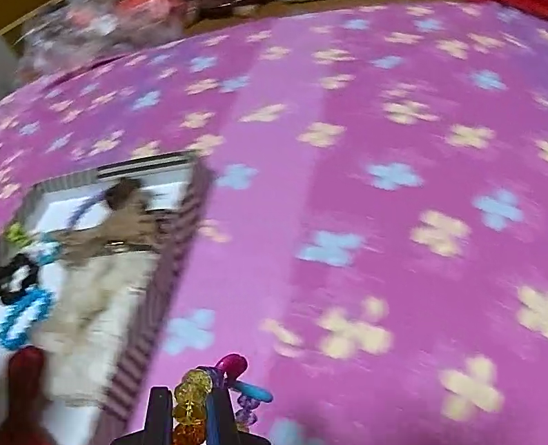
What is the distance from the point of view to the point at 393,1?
750mm

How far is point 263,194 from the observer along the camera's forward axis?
37.8cm

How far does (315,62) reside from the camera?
534mm

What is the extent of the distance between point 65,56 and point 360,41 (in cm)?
64.5

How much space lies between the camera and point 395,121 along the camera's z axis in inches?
16.03

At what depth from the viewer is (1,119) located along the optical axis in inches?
28.29

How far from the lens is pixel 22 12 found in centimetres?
114.5

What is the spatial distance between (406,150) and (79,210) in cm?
34.2

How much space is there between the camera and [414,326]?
0.26 m

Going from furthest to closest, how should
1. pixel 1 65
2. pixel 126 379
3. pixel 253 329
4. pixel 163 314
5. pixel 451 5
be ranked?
pixel 1 65 → pixel 451 5 → pixel 163 314 → pixel 253 329 → pixel 126 379

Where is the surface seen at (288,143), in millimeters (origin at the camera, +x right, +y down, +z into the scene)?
(17, -79, 423)

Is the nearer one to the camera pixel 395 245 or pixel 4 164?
pixel 395 245

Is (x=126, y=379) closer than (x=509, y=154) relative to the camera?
Yes

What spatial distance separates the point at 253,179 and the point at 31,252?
25.2cm

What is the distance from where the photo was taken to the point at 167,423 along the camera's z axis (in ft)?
0.29

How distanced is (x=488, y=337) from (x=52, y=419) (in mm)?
312

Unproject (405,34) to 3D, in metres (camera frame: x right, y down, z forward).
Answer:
(0.194, -0.264, 0.539)

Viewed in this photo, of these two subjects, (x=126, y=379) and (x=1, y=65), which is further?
(x=1, y=65)

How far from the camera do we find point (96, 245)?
1.174 ft

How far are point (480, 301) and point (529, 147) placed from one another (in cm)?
18.0

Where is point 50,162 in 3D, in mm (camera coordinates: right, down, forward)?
(-320, -98, 558)

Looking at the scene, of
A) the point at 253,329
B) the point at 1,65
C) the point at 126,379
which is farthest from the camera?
the point at 1,65

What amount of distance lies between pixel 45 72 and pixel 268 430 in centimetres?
91.4
